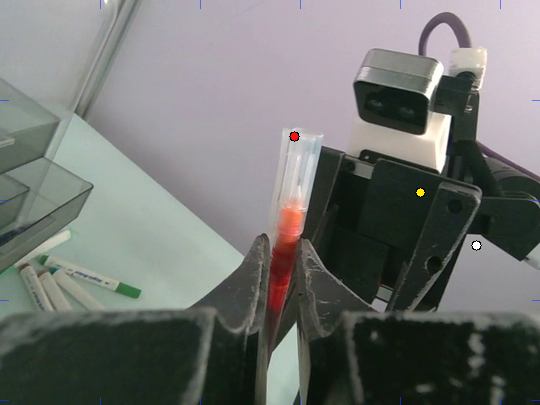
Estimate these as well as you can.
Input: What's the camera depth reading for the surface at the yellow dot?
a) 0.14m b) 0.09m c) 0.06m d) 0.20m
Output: d)
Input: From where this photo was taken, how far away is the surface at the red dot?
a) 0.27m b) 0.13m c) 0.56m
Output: b)
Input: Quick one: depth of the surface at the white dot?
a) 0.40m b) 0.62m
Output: b)
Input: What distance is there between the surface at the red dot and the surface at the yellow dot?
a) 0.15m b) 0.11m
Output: b)
